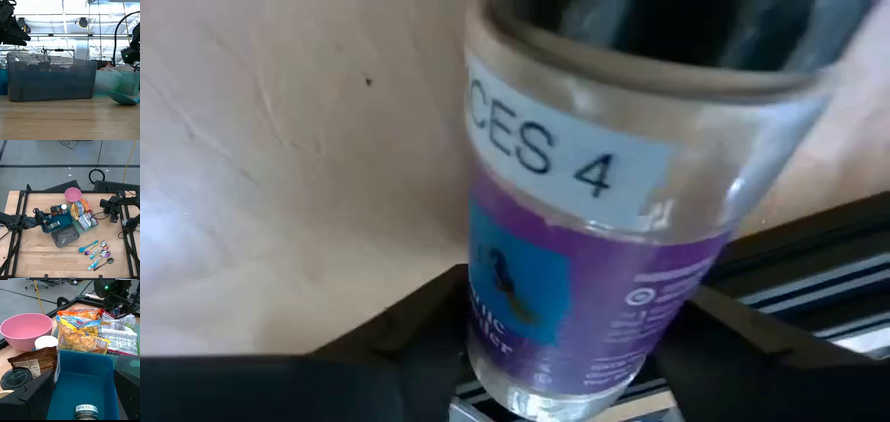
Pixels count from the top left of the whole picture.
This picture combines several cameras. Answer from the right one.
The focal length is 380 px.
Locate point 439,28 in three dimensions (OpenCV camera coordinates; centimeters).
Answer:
(-1.5, -3.6, 7.3)

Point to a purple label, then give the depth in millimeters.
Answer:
(598,234), 58 millimeters

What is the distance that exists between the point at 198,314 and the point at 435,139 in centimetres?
9.4

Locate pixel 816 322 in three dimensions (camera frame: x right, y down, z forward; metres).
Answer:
(0.120, 0.044, 0.151)

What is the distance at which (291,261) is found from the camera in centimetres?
10.6

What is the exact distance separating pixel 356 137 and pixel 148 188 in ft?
0.156

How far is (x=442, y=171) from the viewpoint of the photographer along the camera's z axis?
95 mm

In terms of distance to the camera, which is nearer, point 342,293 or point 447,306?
point 447,306

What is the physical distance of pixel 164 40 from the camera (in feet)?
0.218

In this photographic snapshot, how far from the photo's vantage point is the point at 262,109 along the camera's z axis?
0.077m

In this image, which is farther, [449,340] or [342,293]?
[342,293]

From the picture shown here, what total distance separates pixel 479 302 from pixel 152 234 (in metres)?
0.083

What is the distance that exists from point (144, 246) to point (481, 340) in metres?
0.087

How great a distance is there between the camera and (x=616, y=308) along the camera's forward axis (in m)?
0.066

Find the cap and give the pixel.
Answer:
(656,37)

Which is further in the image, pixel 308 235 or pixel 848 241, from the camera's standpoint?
pixel 848 241

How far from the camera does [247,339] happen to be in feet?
0.413

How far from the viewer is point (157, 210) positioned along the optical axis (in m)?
0.088

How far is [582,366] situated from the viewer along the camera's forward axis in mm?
78
